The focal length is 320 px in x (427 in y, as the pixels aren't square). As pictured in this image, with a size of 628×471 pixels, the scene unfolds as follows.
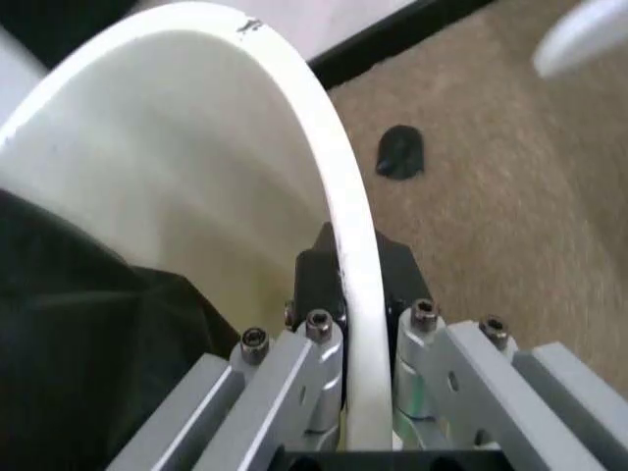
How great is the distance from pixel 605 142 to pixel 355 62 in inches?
11.95

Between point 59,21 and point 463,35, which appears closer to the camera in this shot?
point 59,21

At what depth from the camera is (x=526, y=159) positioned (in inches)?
14.84

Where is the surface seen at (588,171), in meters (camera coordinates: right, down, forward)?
(0.311, -0.057, 0.355)

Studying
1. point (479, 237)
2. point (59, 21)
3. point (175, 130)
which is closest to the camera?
point (175, 130)

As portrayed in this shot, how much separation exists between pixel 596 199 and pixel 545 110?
0.10 metres

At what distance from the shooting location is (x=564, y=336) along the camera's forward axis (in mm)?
322

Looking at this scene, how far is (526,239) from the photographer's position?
0.35 meters

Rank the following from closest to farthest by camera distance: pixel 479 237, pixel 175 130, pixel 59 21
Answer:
pixel 175 130, pixel 59 21, pixel 479 237

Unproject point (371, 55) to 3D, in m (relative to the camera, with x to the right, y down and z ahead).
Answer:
(0.084, -0.192, 0.445)

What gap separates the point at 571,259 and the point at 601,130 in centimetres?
12.4

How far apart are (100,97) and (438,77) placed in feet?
1.33

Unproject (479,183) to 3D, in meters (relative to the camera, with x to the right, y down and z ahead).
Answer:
(0.204, -0.051, 0.386)

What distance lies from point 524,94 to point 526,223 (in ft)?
0.43

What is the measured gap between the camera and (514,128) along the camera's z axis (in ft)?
1.28

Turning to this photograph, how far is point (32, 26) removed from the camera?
0.28 m

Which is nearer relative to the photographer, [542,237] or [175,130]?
[175,130]

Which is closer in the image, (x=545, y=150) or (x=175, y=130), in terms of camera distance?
(x=175, y=130)

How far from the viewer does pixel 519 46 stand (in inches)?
16.32

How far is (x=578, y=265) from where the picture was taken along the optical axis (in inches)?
13.17

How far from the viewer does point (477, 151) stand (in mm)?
396

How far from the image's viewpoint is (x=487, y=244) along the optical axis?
36.6cm

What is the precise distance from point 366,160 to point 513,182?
17.7cm
